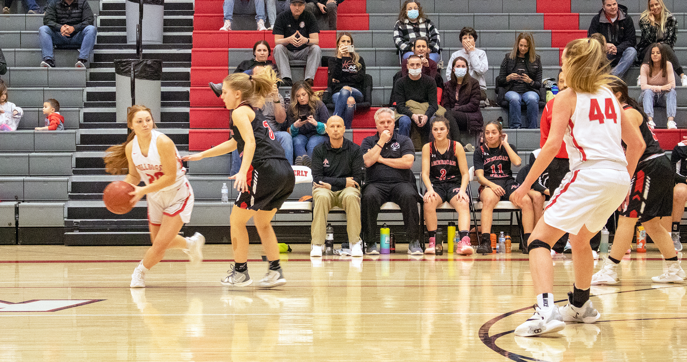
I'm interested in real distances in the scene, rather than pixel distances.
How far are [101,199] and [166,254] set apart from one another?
2.07 metres

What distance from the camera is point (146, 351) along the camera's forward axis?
489 centimetres

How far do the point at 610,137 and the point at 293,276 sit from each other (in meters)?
4.15

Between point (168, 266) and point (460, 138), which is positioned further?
point (460, 138)

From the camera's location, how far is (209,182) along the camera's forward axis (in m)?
14.4

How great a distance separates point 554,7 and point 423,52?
4.61 m

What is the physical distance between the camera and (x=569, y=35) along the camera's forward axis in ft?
59.7

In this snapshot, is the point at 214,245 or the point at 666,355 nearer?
the point at 666,355

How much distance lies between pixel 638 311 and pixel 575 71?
165cm

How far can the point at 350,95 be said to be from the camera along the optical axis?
15.2 metres

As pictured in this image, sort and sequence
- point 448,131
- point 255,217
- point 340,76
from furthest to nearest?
point 340,76 → point 448,131 → point 255,217

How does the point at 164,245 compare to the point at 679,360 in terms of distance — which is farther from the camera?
the point at 164,245

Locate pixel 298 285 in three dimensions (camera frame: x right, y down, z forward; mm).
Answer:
(-305, 706, 8344)

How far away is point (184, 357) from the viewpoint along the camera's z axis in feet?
15.4

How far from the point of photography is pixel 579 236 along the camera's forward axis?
5.73m

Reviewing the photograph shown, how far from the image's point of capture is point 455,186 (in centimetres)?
1303

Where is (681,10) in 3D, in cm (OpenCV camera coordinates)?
(534, -270, 1958)

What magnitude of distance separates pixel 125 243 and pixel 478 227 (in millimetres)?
3923

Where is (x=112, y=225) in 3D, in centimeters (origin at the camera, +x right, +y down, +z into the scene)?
(-258, 50, 1382)

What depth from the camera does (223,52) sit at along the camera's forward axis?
17.1m

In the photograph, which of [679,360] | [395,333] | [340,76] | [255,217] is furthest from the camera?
[340,76]

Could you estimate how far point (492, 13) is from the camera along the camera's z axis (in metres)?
18.8

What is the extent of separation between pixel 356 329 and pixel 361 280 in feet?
10.3
